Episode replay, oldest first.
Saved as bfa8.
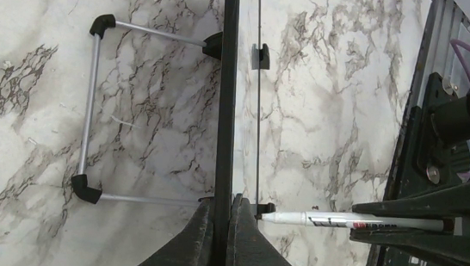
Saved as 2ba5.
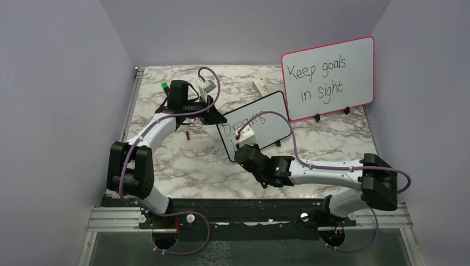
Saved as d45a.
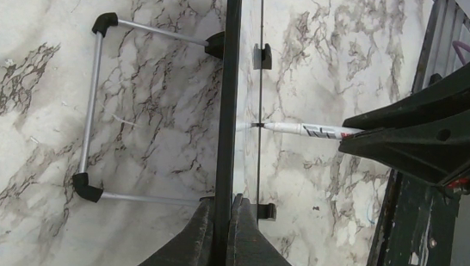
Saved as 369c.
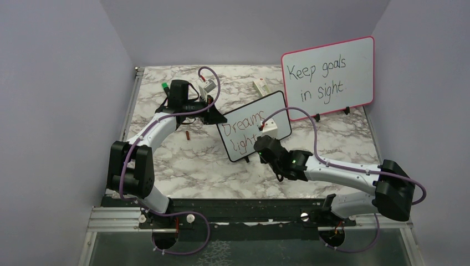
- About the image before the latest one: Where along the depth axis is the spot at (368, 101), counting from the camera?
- about 19.6 inches
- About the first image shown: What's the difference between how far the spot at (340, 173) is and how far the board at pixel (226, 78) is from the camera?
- about 11.6 inches
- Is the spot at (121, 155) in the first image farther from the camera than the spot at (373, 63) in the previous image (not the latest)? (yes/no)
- no
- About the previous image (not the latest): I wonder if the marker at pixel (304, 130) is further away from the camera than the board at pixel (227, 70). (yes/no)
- yes
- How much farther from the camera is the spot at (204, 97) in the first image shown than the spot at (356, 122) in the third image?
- 2.9 inches
